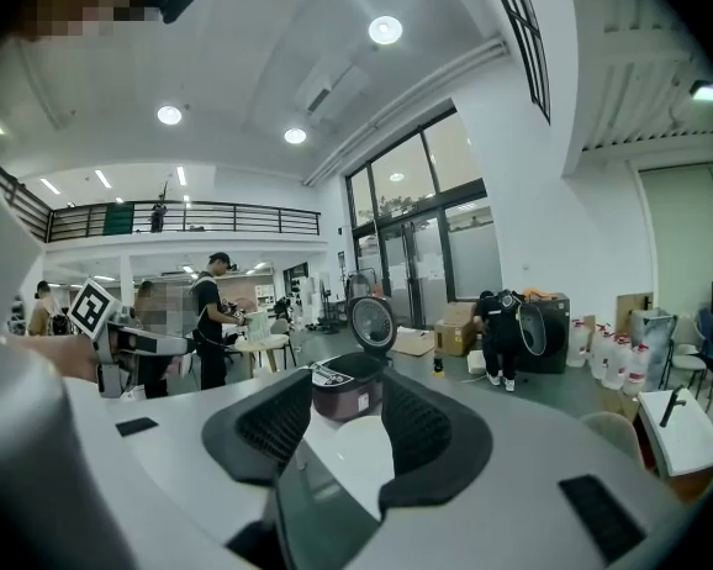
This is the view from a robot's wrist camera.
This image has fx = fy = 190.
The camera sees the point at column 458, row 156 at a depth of 280.7 cm.
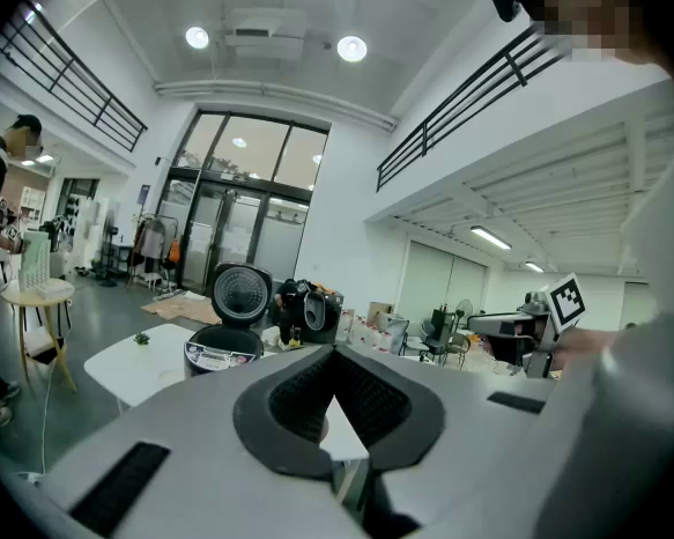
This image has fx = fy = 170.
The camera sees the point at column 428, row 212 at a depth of 288.5 cm.
